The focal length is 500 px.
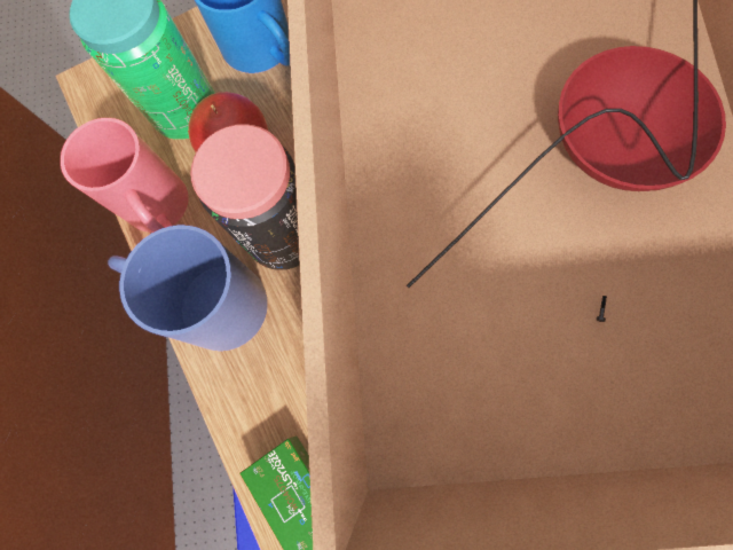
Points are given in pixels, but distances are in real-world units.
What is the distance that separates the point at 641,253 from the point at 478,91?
224mm

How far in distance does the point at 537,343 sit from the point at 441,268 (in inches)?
4.24

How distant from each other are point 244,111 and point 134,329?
2.361 feet

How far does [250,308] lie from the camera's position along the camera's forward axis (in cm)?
42.4

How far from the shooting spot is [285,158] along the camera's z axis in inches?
13.83

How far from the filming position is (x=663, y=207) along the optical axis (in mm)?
470

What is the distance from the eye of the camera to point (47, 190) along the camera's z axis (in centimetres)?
81.5

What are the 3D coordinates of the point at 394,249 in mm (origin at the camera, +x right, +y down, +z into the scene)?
(27, -24, 477)

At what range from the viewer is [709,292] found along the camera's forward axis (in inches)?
17.61

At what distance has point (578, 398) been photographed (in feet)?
1.417

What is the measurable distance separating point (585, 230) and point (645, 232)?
5.3cm

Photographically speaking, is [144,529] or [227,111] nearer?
[227,111]

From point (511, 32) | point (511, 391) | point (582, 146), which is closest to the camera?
point (511, 391)

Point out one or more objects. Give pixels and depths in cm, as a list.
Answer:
- jar [143,59]: 40.6 cm
- mug [249,32]: 48.4 cm
- bowl [655,102]: 48.2 cm

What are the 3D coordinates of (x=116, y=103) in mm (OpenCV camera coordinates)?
(-269, -184, 541)

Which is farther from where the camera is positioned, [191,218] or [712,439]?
[191,218]

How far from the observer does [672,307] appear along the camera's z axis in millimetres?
446

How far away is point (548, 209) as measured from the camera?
477 mm
